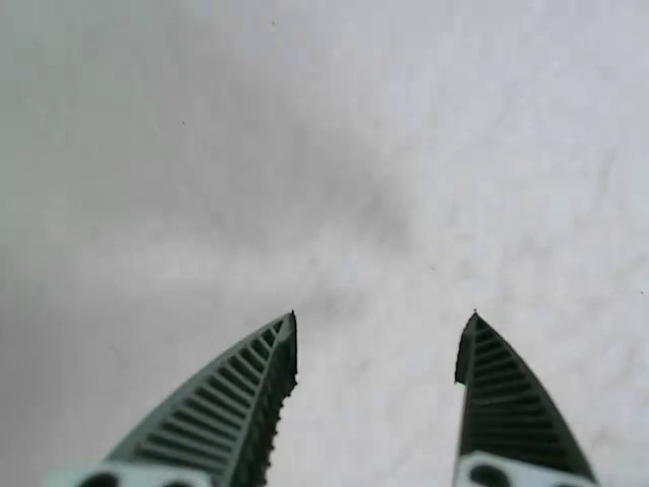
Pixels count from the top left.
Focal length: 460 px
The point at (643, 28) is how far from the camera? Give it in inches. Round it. Along the camera's viewing axis, the point at (643, 28) is 8 inches out.
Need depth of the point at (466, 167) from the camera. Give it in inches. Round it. Measured from the camera, the point at (466, 167) is 8 inches away.
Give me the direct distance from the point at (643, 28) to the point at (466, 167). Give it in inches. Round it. Measured point to point, the point at (643, 28) and the point at (466, 167) are 4 inches apart.
